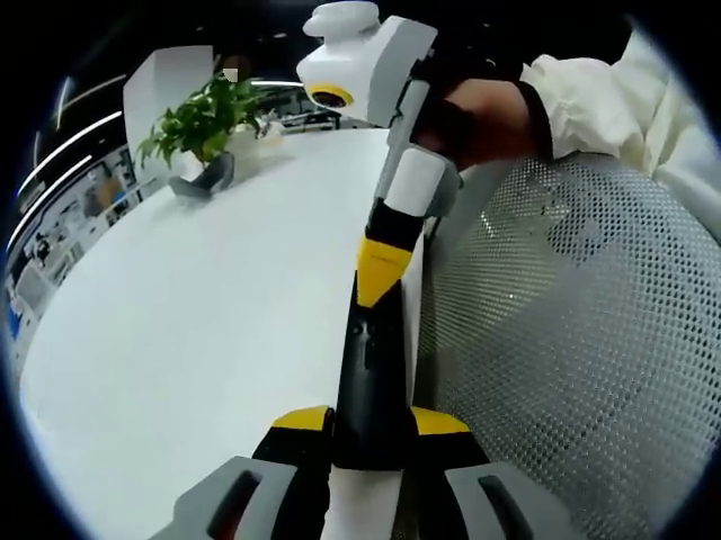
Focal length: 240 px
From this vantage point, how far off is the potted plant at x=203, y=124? 33.9 centimeters
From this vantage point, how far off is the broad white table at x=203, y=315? 17.3 centimeters
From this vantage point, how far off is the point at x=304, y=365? 14.4 centimeters
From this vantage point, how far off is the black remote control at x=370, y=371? 12.3 centimeters
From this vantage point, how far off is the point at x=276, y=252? 23.6 centimeters
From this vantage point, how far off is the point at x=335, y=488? 8.9 centimeters
